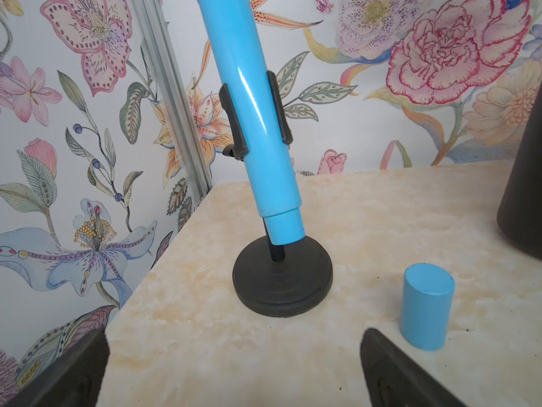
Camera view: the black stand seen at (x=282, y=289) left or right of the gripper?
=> right
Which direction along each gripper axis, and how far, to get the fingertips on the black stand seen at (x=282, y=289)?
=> 4.7 centimetres to the right, 10.4 centimetres down, 12.9 centimetres forward
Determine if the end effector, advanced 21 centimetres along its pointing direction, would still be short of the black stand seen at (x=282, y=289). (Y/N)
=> N
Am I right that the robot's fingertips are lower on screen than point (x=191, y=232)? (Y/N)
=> Y
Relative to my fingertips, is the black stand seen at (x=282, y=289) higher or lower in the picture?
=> higher
